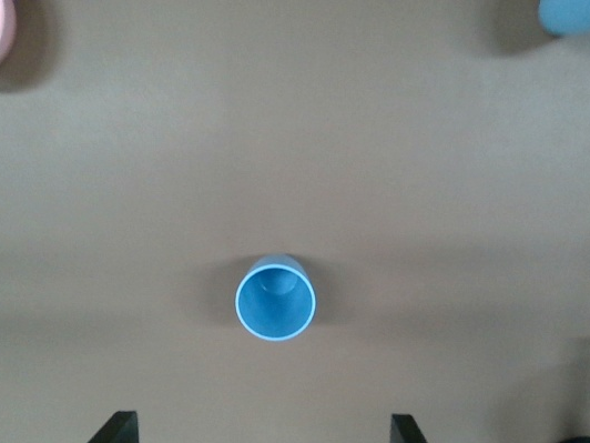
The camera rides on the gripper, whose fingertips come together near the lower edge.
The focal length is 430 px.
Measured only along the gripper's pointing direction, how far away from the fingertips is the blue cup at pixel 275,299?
About 14.1 in
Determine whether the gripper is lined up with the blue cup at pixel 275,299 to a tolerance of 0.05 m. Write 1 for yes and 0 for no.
1
